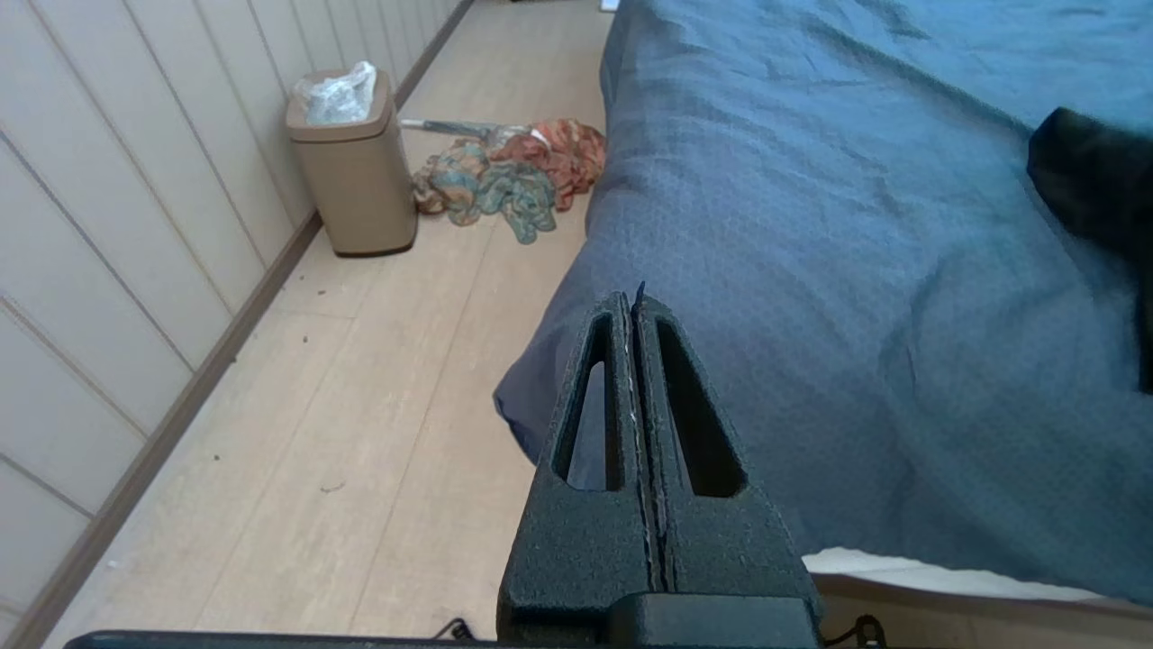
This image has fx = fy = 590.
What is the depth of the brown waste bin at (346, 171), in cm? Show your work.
True size ≈ 19.0 cm
Edges: (308, 182), (404, 157)
Apparent size = √((404 − 308)² + (182 − 157)²) = 99 px
Distance = focal length × true size ÷ apparent size = 590 × 19.0 ÷ 99 = 113.2 cm
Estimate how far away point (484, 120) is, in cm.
156.2
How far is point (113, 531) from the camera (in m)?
0.940
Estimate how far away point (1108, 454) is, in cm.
34.7
